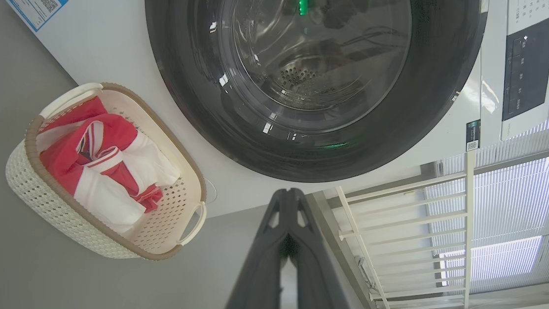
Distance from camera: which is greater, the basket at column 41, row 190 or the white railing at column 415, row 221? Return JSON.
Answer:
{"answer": "white railing"}
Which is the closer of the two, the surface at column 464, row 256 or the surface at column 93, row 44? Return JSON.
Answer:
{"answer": "surface at column 93, row 44"}
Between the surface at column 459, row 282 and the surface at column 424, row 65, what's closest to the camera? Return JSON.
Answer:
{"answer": "surface at column 424, row 65"}
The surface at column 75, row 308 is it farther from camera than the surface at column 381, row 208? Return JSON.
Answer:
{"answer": false}
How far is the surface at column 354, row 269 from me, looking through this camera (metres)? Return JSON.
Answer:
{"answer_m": 2.14}
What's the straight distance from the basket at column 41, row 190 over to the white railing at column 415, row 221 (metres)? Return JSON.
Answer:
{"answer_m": 2.16}
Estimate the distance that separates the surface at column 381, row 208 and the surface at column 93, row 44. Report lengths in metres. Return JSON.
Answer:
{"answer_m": 1.98}
